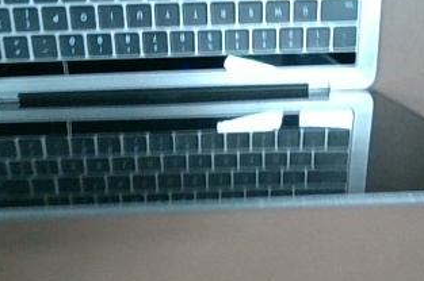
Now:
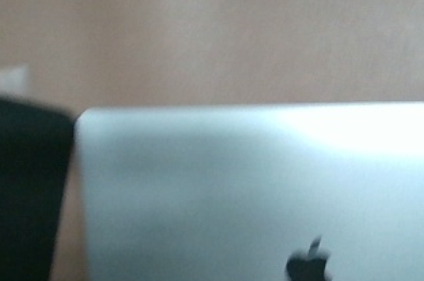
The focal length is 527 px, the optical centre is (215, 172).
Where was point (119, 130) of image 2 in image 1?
out of view
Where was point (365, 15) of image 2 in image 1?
out of view
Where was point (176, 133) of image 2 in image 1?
out of view
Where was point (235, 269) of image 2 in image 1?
out of view
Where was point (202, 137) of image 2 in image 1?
out of view
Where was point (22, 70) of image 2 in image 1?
out of view
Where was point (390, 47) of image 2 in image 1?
out of view
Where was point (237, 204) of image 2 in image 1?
out of view
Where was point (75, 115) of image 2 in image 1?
out of view
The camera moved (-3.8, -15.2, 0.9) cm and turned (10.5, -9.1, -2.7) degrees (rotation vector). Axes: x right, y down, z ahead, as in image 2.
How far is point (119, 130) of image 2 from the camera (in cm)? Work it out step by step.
Match in image 1: out of view, so can't triangulate
Depth by eye ≈ 35.2 cm
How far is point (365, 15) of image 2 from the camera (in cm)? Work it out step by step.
Match in image 1: out of view, so can't triangulate
Depth by eye ≈ 32.8 cm
